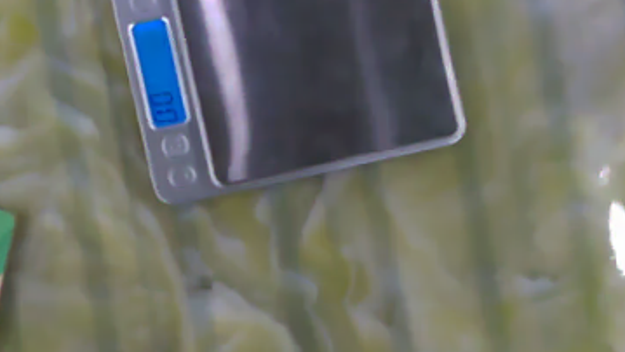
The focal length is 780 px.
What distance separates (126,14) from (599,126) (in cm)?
20.2

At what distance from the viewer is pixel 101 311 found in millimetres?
321

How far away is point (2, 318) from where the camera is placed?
12.47 inches

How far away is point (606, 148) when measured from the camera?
0.346m

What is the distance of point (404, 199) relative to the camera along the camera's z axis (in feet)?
1.104

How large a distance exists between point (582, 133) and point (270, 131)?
0.132m

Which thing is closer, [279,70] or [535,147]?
[279,70]

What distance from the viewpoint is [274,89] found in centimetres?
32.0

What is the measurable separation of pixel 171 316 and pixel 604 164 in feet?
0.632

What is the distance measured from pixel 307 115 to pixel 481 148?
76mm

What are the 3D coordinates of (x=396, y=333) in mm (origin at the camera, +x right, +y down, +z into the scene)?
(35, 66, 333)

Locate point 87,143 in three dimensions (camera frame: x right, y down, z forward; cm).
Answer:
(-9.4, -1.4, 32.4)

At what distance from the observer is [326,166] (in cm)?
32.3

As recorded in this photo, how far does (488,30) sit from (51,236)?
203mm

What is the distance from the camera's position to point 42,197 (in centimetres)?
32.1

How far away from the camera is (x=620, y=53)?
1.144ft

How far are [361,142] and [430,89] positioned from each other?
35 mm

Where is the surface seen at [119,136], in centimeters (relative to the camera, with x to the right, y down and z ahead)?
(-8.1, -1.7, 32.6)

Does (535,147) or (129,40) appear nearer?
(129,40)

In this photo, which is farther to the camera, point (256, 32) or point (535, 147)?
point (535, 147)

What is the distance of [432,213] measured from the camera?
0.337m
